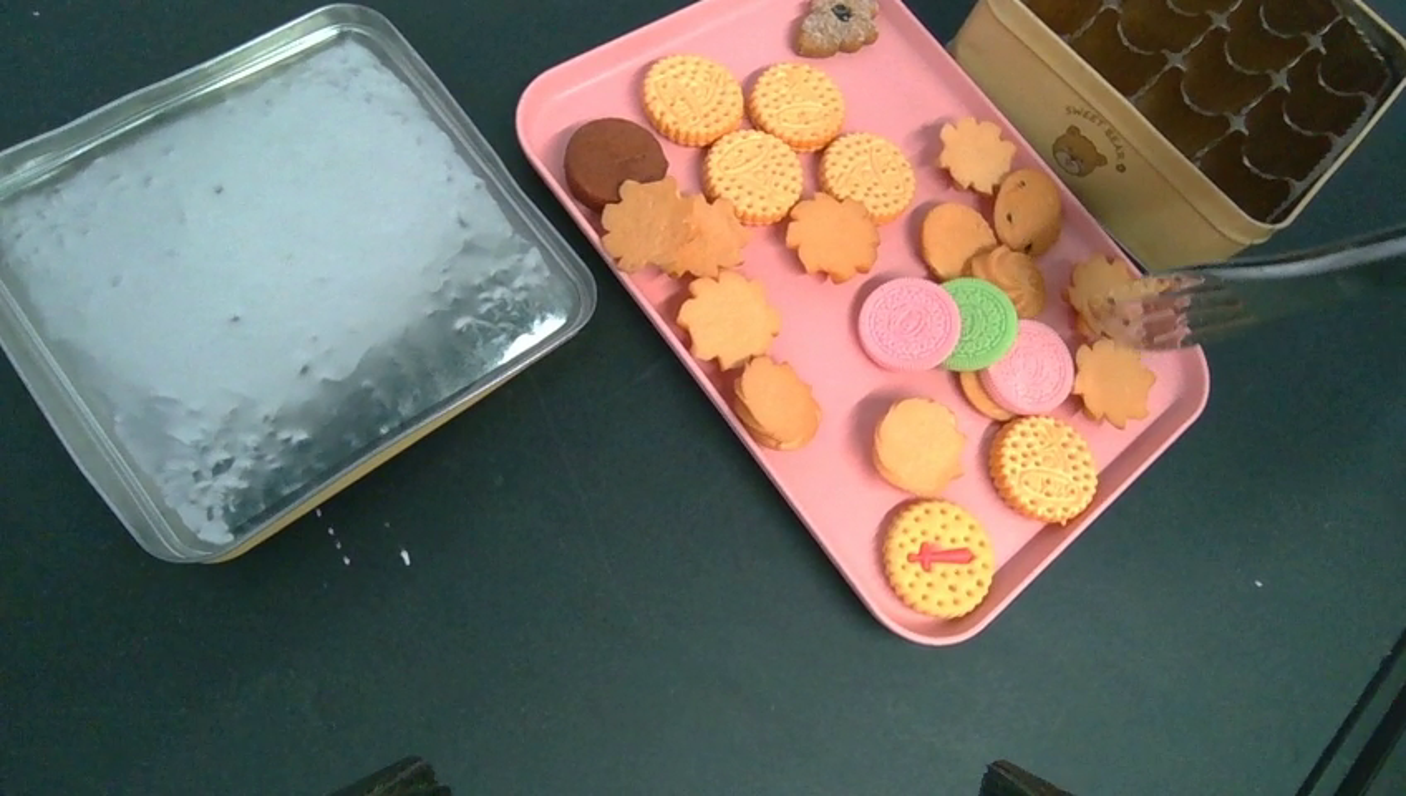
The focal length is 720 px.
The span of the swirl cookie at x=690, y=83 from edge to edge is 4.7 centimetres.
Relative to the camera, the pink tray at x=906, y=83 sits at a depth of 37.4 centimetres.
In camera coordinates, the swirl cookie at x=690, y=83 has a depth of 33.8 centimetres.
